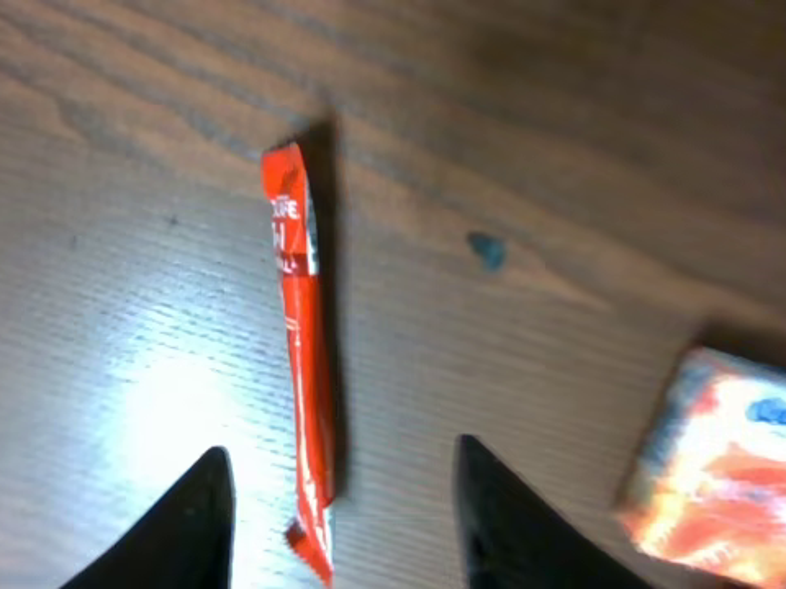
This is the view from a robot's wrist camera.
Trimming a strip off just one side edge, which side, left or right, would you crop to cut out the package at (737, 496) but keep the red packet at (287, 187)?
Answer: right
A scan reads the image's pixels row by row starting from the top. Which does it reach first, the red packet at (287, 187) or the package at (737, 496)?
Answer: the red packet
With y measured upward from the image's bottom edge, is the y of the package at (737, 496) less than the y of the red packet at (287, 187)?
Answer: yes
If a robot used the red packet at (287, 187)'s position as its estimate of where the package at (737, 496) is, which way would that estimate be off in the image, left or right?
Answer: left
